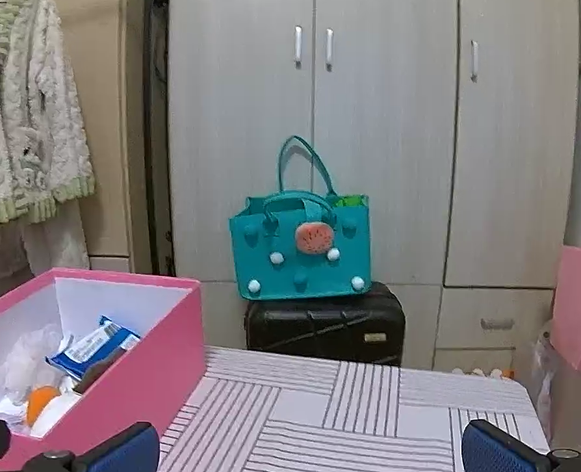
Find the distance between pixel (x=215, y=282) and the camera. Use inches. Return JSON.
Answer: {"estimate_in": 47.7}
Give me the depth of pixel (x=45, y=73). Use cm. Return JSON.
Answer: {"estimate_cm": 103.8}
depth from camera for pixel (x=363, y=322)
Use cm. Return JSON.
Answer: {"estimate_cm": 99.8}
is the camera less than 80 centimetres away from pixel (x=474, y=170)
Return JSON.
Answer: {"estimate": false}
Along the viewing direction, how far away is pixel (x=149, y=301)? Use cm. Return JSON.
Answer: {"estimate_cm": 50.5}
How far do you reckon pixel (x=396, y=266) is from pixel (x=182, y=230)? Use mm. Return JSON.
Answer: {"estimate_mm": 538}
